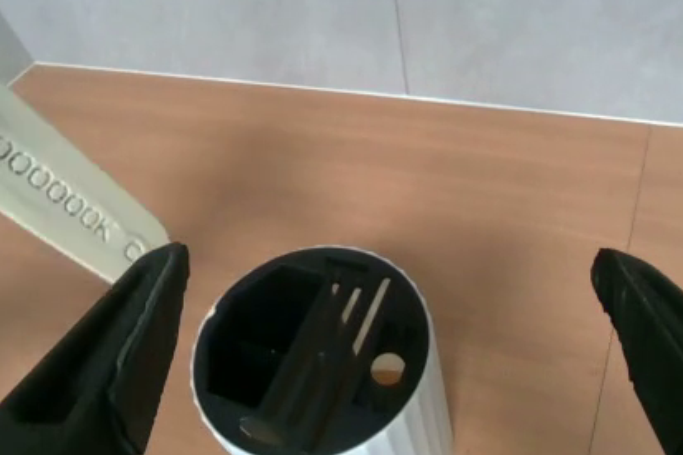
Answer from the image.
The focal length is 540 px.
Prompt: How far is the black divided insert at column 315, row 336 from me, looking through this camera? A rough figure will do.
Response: 13 inches

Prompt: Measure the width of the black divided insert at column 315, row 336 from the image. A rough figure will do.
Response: 6 inches

